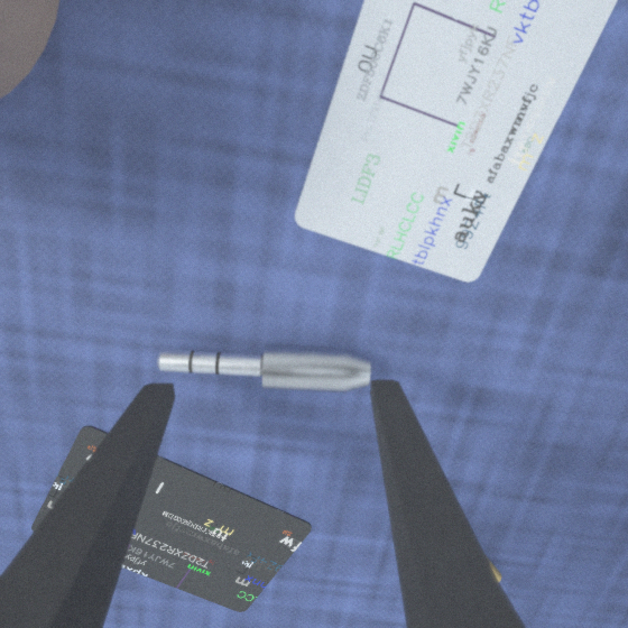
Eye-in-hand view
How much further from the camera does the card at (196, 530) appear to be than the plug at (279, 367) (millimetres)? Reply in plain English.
The distance from the camera to the card at (196, 530) minus the distance to the plug at (279, 367) comes out to 40mm.

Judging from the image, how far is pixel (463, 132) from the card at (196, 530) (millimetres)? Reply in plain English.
The estimated distance from the card at (196, 530) to pixel (463, 132) is 155mm.

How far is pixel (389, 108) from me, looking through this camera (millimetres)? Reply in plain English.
The estimated depth of pixel (389, 108) from the camera is 121mm.

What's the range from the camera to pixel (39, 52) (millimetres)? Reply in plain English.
The estimated depth of pixel (39, 52) from the camera is 115mm.

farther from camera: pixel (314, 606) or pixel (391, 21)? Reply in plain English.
Between pixel (391, 21) and pixel (314, 606), the one that lies farther from the camera is pixel (314, 606).

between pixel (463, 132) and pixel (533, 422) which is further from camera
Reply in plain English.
Comparing pixel (463, 132) with pixel (533, 422), the object at greater depth is pixel (533, 422).

